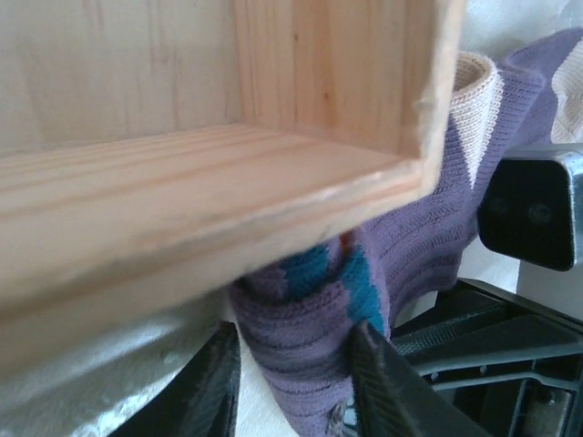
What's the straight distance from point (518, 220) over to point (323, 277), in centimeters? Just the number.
10.2
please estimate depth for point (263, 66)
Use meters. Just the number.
0.069
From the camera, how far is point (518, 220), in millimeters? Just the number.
136
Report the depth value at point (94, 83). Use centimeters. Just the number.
6.0
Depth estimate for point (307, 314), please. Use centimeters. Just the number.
7.5
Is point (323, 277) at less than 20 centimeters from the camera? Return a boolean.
true
